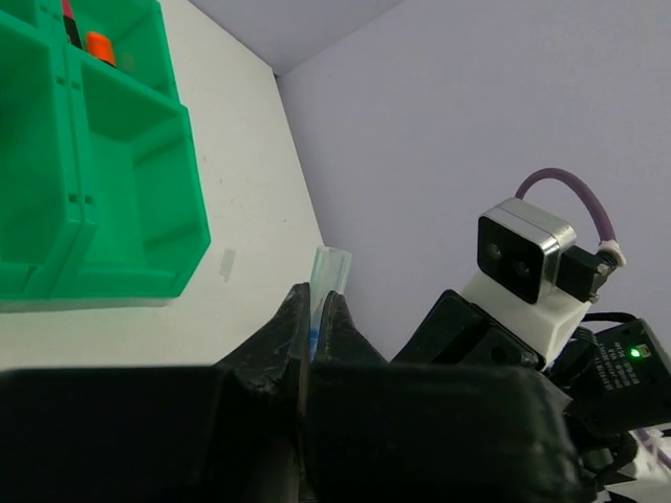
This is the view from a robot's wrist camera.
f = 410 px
### How far does the surface at (639, 488) lie from the point of view of this shot? Give it in centimetres.
About 33.2 centimetres

### how about the surface at (308, 166), is it farther than 210 centimetres from the camera
Yes or no?
No

### How far away from the viewer does the surface at (220, 213) sit? Give it in centimetres.
About 51.7 centimetres

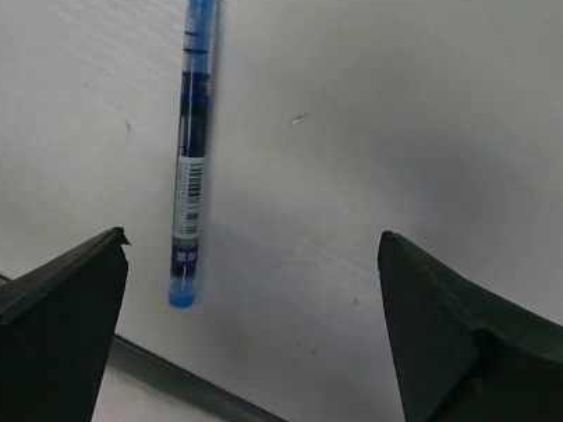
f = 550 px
### How far does the surface at (39, 322) lie from the point of view of this shot? Give it in centimetres.
About 9.7 centimetres

### how about the surface at (520, 405), is it farther than 3 centimetres from the camera
Yes or no?
Yes

### How far away from the viewer does the surface at (183, 42) sit? Give it in centimetres.
About 17.6 centimetres

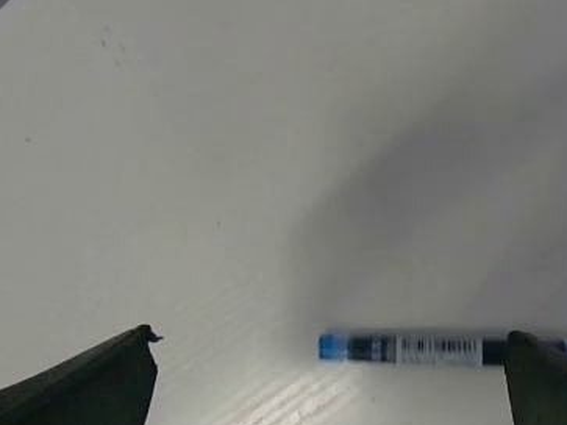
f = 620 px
### How far does the surface at (174, 394) lie from the point of view of this shot? Give it in centimetres.
About 24.3 centimetres

### how about the surface at (111, 360), is it farther than 21 centimetres from the camera
Yes or no?
No

### How far away from the viewer does the surface at (402, 289) sit? Give it in centimetres.
About 22.1 centimetres

